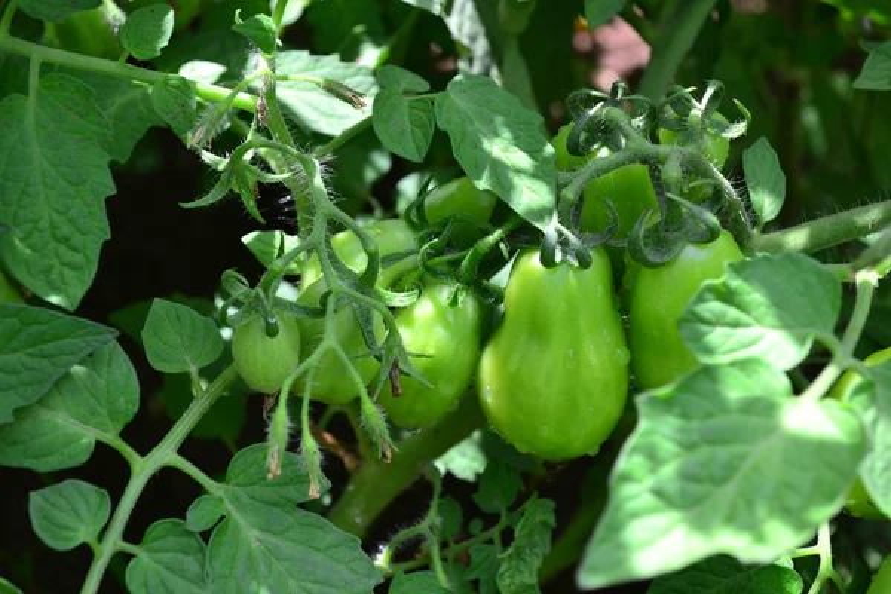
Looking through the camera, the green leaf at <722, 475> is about 43.6 centimeters away.
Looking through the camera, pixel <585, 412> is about 55.0 centimeters away.
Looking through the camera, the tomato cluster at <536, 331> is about 54.5 centimeters away.
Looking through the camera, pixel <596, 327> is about 54.4 centimeters away.
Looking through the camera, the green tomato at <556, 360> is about 54.3 centimeters away.
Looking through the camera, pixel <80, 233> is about 58.0 centimeters away.
